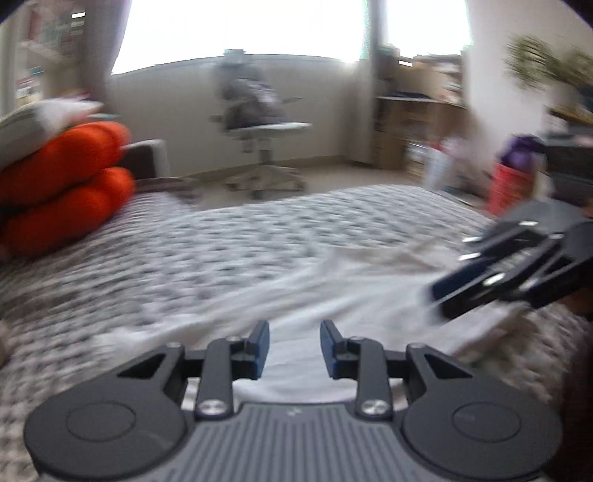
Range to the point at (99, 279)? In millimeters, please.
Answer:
The point at (99, 279) sits about 322 mm away.
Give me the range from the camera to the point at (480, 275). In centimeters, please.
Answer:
17.9 cm or so.
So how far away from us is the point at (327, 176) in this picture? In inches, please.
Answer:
Around 88.1 in.
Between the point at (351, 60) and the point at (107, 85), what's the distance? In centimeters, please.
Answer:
Approximately 225.0 cm.
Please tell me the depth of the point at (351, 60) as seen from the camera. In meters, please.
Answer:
It's about 2.196 m away.
